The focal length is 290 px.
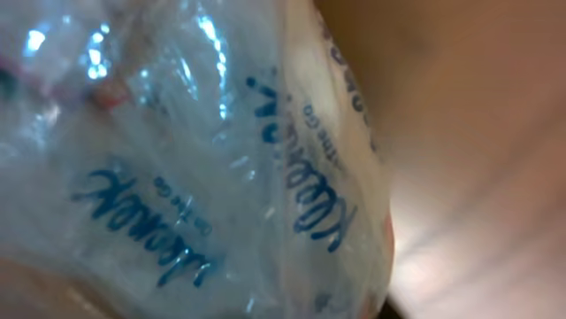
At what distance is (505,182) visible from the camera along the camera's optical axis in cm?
10.5

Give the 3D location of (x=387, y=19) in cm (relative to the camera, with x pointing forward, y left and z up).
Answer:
(9.4, -3.5, 4.5)

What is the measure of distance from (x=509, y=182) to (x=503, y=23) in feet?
0.183

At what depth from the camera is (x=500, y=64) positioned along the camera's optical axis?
95 millimetres

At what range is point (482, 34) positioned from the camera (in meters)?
0.093

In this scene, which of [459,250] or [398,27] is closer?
[398,27]

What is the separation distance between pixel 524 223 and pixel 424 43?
0.261ft

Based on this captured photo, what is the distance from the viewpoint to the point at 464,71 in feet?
0.315

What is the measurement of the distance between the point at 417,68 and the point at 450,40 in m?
0.013

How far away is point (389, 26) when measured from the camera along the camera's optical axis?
9.4cm

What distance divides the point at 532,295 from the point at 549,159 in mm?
59

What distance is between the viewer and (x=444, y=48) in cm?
9.5

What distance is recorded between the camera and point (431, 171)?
106 millimetres

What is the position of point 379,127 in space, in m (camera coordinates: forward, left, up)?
(0.103, -0.036, 0.011)

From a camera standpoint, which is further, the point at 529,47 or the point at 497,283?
the point at 497,283

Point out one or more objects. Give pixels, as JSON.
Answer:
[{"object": "clear-wrapped pack", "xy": [220, 178]}]

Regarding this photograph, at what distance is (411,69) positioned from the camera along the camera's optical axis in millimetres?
97
